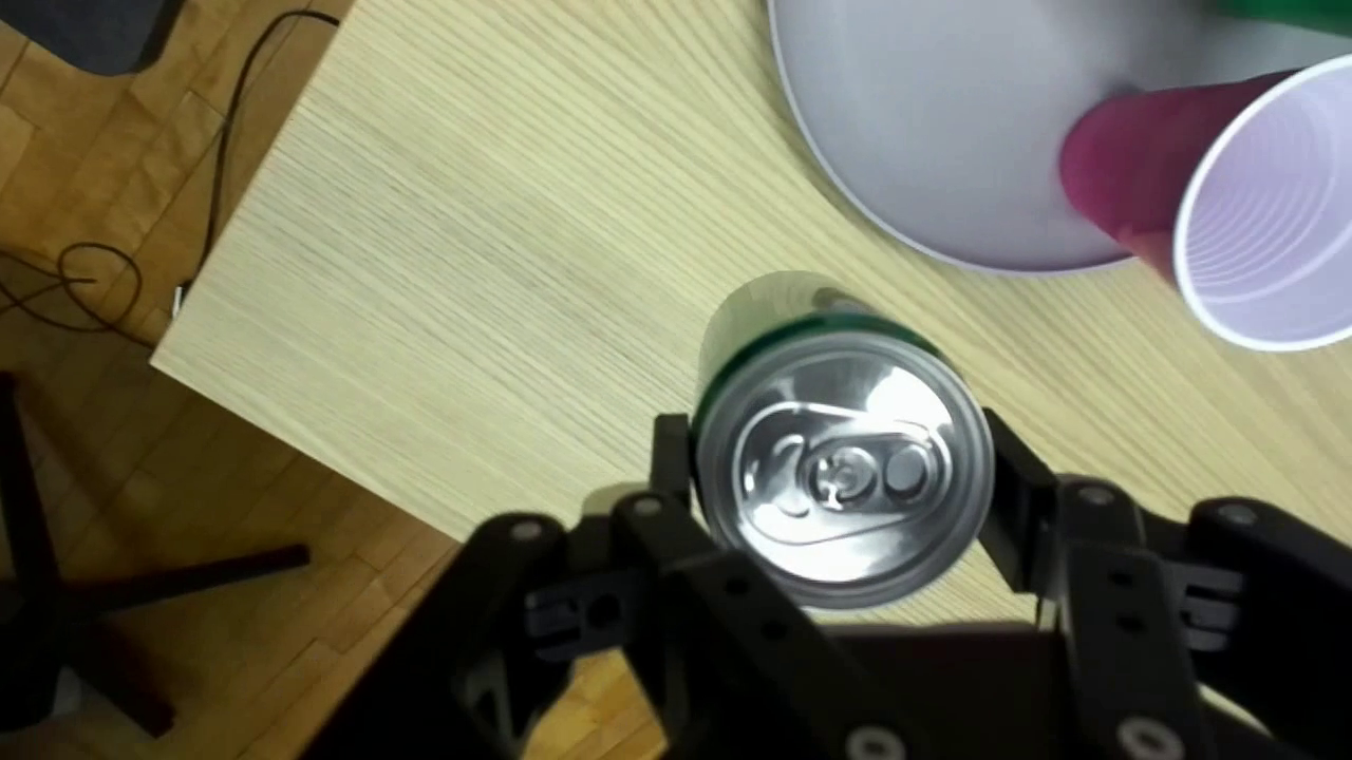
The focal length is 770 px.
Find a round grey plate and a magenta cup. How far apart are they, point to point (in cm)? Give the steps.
Round grey plate: at (941, 88), depth ≈ 33.6 cm
Magenta cup: at (1204, 167), depth ≈ 24.0 cm
Difference across the image ≈ 7.8 cm
Depth difference = 33.6 − 24.0 = 9.6 cm
Straight-line distance = √(difference across the image² + depth difference²) = √(7.8² + 9.6²) = 12.4 cm
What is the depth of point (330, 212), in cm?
35.9
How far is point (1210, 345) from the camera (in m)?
0.391
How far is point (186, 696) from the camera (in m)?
1.464
